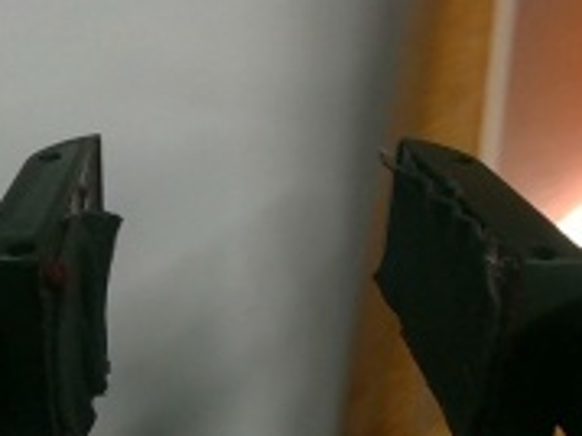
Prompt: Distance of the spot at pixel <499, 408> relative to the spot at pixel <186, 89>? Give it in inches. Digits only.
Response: 5

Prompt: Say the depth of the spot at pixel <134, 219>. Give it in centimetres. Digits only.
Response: 15

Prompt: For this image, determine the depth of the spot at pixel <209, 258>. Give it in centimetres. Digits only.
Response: 15

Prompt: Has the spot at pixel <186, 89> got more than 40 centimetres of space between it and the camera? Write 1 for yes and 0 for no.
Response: 0

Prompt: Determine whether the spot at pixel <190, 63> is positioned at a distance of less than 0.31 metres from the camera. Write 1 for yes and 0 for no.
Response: 1

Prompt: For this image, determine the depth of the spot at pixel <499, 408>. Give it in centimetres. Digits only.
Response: 8

